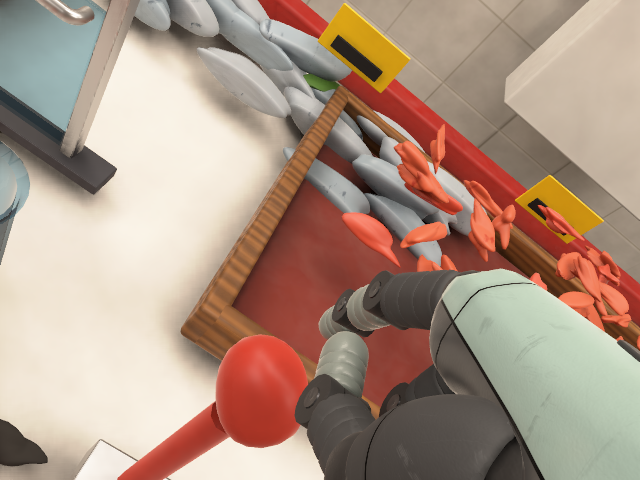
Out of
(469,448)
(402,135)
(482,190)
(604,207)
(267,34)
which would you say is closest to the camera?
(469,448)

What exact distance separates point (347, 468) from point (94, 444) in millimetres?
368

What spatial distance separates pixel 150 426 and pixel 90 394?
62mm

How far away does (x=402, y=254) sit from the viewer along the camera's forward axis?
79.6cm

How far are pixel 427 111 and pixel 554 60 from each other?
0.791 m

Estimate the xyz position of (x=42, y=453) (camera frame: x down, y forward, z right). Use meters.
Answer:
(0.168, 0.418, -0.219)

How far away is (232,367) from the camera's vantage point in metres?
0.239

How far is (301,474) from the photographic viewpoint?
555mm

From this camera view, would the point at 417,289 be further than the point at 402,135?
No

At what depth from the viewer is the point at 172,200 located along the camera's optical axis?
0.654 m

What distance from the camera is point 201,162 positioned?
0.716 meters

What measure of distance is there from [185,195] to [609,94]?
4.803 feet

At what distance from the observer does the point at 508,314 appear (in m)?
0.112

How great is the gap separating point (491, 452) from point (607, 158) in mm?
1910

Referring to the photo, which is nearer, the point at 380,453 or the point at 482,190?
the point at 380,453

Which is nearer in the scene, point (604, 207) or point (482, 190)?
point (482, 190)

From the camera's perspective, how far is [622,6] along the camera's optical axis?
1.459 m

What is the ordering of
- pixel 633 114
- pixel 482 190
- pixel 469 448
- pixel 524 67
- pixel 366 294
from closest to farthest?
pixel 469 448 → pixel 366 294 → pixel 482 190 → pixel 633 114 → pixel 524 67

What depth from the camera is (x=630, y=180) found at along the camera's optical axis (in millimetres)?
1763

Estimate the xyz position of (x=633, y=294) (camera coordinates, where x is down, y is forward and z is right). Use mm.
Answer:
(118, 1144, 677)

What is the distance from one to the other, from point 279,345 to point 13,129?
0.449 metres

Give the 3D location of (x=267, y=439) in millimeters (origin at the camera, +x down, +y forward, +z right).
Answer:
(89, 235, -23)

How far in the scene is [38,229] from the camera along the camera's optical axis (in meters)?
0.539
